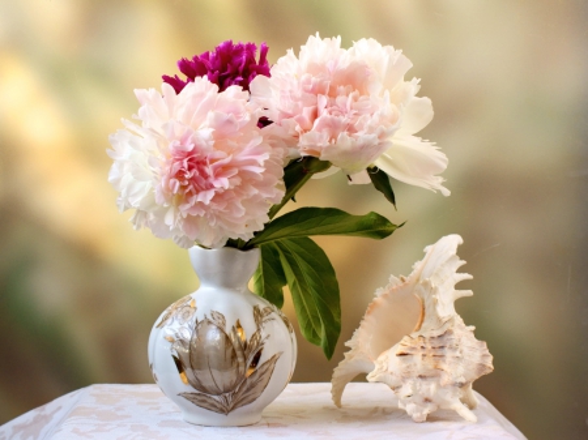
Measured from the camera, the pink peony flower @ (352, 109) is 79.9cm away.
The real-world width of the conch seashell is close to 11.1cm.
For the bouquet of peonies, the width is 24.3cm.
